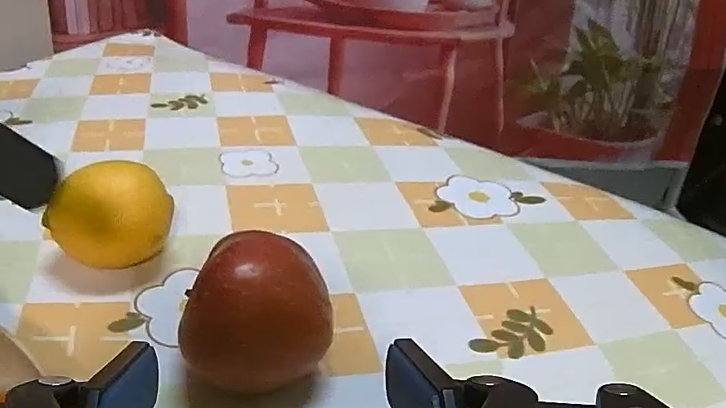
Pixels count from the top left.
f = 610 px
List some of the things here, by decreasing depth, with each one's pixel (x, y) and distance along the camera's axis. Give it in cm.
1. yellow lemon: [110, 214], 28.5 cm
2. red apple: [257, 317], 21.8 cm

